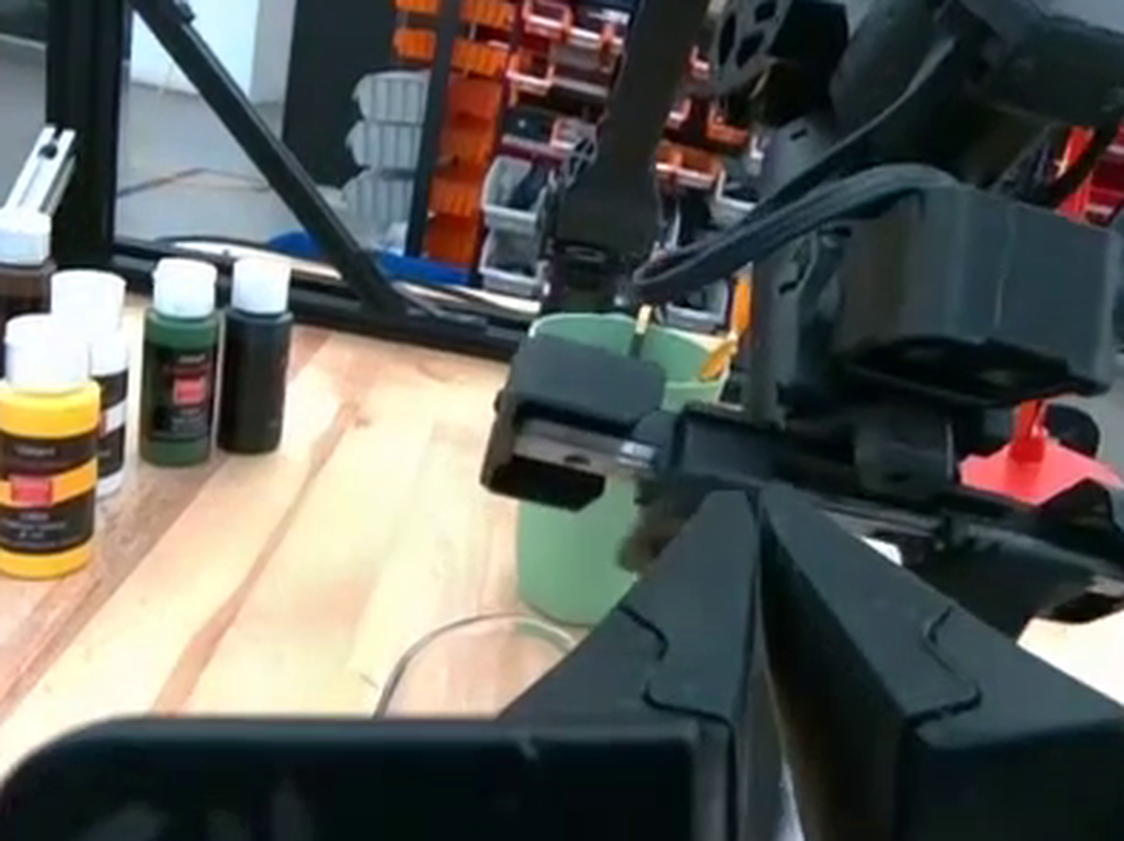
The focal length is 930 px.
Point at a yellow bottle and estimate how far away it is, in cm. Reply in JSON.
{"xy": [44, 403], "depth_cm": 33.7}
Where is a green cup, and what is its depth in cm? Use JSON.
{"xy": [571, 577], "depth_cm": 40.0}
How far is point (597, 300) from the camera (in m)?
0.711
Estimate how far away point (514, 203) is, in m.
2.323
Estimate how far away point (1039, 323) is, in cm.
18.8
